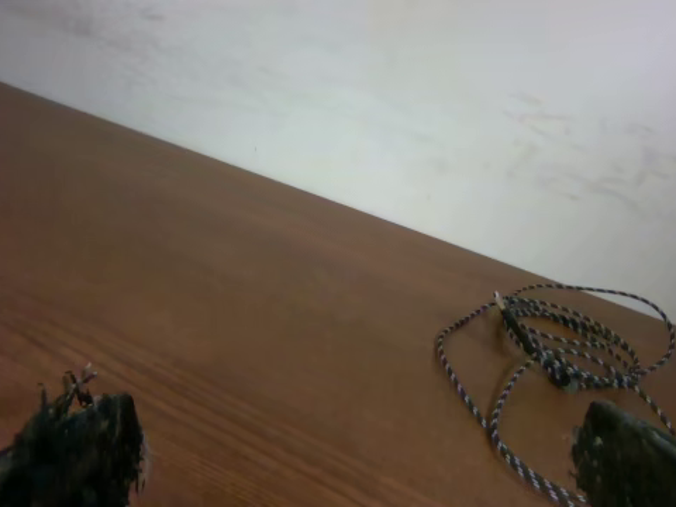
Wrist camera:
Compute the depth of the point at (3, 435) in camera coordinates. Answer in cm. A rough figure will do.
26 cm

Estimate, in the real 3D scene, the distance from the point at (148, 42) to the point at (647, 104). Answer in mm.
660 mm

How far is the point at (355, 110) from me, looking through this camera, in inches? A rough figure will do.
24 in

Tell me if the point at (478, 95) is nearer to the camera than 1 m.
yes

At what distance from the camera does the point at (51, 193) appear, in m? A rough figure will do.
0.51 m

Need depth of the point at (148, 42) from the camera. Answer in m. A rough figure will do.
0.67 m

